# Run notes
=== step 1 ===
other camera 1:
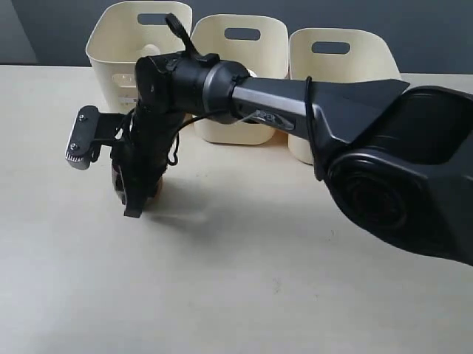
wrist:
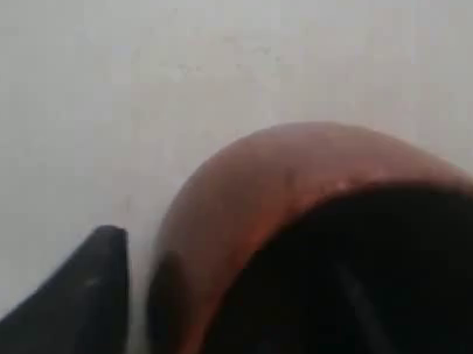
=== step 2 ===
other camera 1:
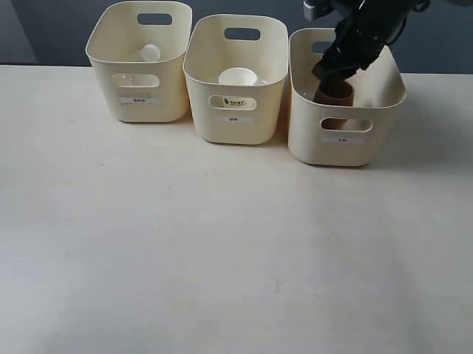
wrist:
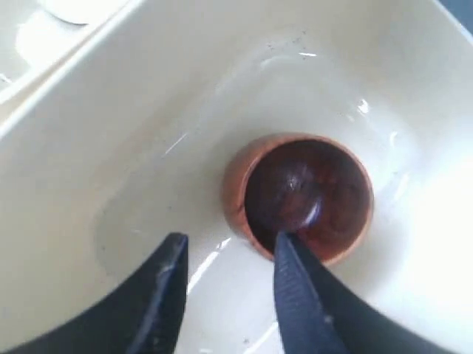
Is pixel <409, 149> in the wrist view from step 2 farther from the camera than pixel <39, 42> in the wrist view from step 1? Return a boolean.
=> true
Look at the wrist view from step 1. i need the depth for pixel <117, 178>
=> 0.154 metres
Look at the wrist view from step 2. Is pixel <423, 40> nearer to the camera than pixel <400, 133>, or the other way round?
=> pixel <423, 40>
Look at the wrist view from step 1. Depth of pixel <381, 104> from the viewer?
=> 0.165 metres
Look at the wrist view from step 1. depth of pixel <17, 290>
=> 0.151 metres
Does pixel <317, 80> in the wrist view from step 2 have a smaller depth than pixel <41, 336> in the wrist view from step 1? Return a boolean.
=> false
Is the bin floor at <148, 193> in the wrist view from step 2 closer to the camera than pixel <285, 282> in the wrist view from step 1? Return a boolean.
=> false
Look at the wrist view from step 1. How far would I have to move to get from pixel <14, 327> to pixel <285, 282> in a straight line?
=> 0.080 metres
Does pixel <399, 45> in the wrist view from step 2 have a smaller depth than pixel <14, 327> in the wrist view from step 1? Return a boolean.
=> false
